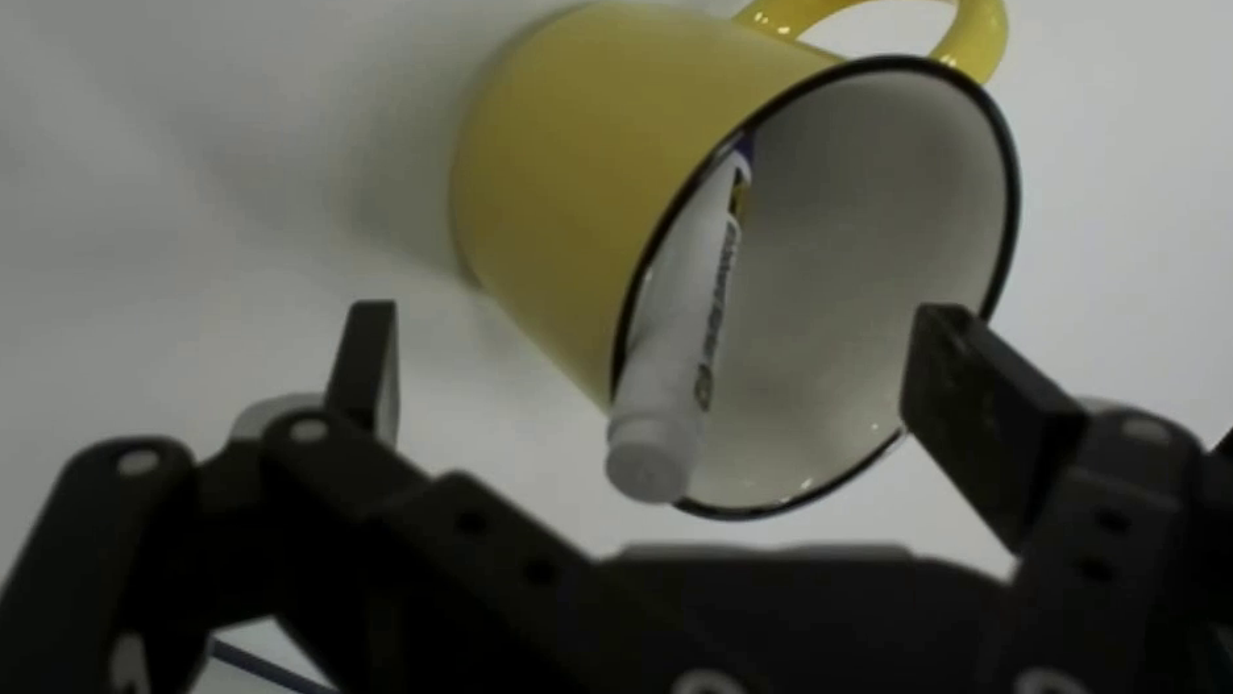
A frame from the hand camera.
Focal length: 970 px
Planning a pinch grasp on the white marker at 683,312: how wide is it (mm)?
15 mm
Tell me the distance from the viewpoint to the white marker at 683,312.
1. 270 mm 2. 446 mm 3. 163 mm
3
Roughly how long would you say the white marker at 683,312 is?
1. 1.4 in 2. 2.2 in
2
